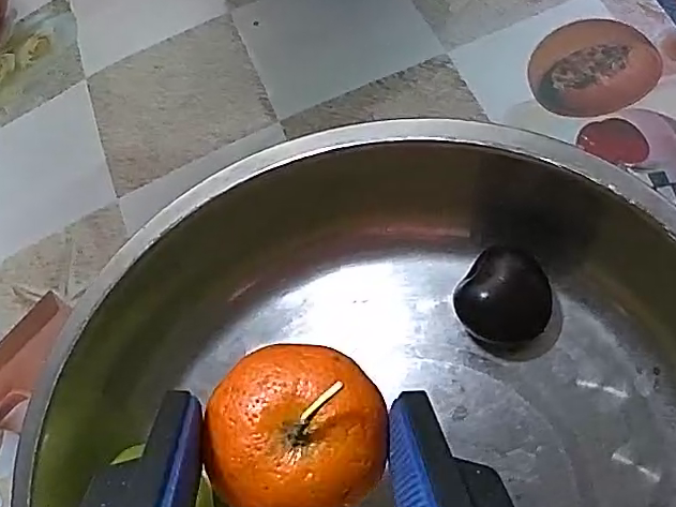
As the camera sees it, on which side, right or left, is the dark cherry located at (504, 302) free to be touched without a sideways swipe also catching the stemmed orange located at (294, 436)?
right
If tape were laid horizontally from the left edge of the picture, which would it reach only using more tape, the stemmed orange located at (294, 436) or the dark cherry located at (504, 302)?
the dark cherry
Advising a photographer using on-camera flash on two matching objects: which risks being overexposed, the dark cherry located at (504, 302) or the stemmed orange located at (294, 436)?
the stemmed orange
With view-space z negative in front of the camera, would the dark cherry located at (504, 302) or the stemmed orange located at (294, 436) have a z of greater magnitude? Answer the dark cherry located at (504, 302) or the stemmed orange located at (294, 436).
the dark cherry
